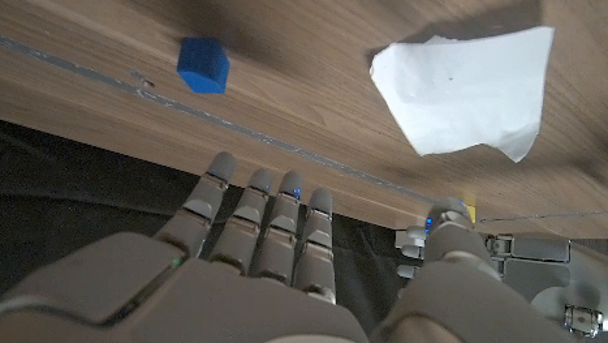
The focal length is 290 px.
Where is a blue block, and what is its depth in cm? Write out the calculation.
Position in the image: (205, 63)
Edge pixels: (177, 65), (229, 65)
Apparent size = 229 - 177 = 52 px
True size ~ 3.6 cm
Depth = focal length * true size / apparent size = 290 * 3.6 / 52 = 20.1 cm
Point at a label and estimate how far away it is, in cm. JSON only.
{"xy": [468, 89], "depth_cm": 20.4}
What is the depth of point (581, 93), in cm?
20.1
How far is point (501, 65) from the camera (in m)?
0.18
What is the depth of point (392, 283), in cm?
83.7
